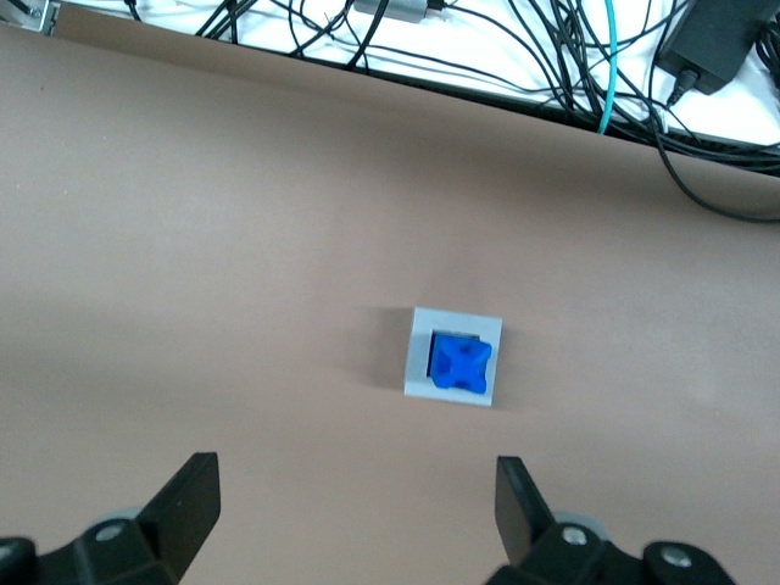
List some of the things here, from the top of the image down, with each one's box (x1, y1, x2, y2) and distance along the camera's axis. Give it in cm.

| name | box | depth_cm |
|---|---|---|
| black power adapter | [657, 0, 780, 106] | 54.2 |
| teal cable | [597, 0, 618, 134] | 55.6 |
| black cable | [648, 21, 780, 224] | 56.3 |
| black cable | [667, 68, 701, 107] | 55.2 |
| light grey square box | [405, 307, 502, 407] | 48.2 |
| blue plastic block | [429, 333, 492, 395] | 45.6 |

